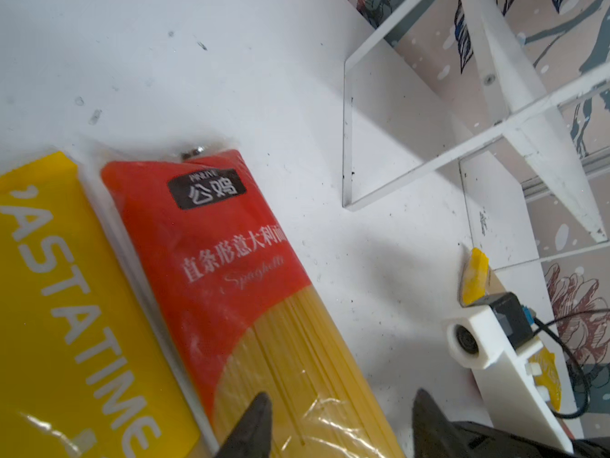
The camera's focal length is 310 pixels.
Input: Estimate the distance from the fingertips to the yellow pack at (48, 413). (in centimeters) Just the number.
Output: 11.7
